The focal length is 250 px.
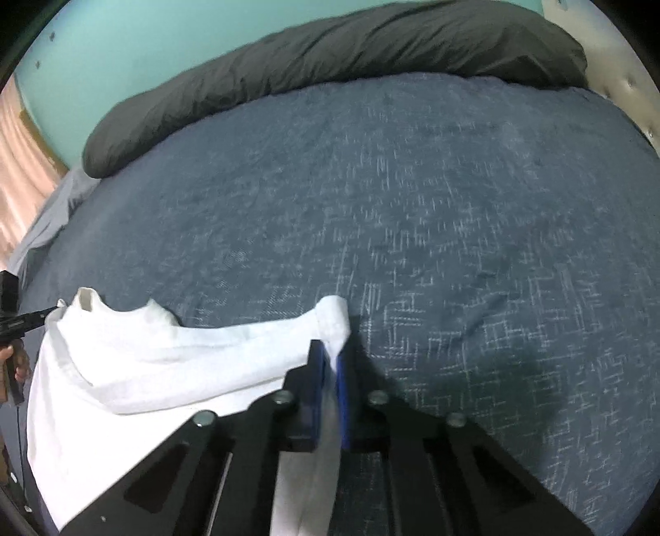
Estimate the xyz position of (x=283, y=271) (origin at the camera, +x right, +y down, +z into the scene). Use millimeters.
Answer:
(-30, -7, 167)

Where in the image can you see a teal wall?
(123, 53)

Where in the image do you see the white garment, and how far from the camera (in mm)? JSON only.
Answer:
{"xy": [144, 363], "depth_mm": 156}

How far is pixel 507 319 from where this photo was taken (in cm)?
11.0

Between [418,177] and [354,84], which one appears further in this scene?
[354,84]

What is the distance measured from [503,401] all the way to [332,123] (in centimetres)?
35.8

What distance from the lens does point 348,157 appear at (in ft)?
0.769

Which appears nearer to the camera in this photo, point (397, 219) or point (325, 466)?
point (325, 466)

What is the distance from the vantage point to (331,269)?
15.7cm

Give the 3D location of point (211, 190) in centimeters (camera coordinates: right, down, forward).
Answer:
(-14.3, -11.2, 27.3)

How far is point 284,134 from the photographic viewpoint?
0.319m

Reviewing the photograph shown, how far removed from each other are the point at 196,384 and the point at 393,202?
18.7cm

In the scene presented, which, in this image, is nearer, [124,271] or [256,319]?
[256,319]

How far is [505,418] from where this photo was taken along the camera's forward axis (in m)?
0.084

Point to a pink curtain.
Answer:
(21, 173)

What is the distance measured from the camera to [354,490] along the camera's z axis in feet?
0.280

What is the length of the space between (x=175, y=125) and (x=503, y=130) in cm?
77.9

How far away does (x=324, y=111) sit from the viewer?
341mm

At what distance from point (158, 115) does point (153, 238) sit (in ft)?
1.895

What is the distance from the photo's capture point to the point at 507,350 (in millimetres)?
102
